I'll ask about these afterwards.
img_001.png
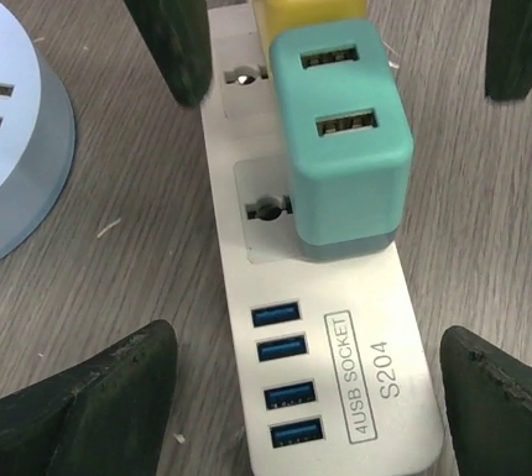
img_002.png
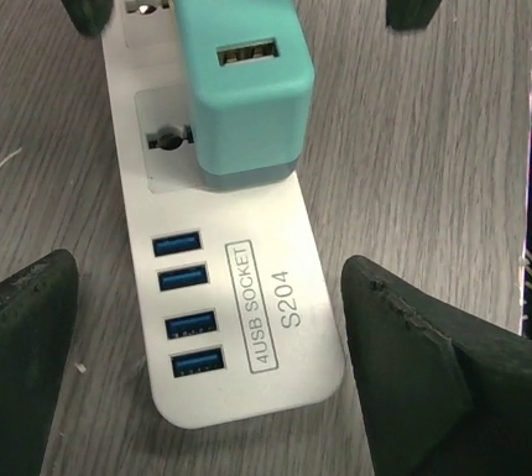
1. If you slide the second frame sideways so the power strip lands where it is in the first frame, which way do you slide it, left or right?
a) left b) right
b)
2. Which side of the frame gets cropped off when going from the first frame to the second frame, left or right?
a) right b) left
b)
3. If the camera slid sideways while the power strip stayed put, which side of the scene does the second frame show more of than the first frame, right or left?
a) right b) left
a)
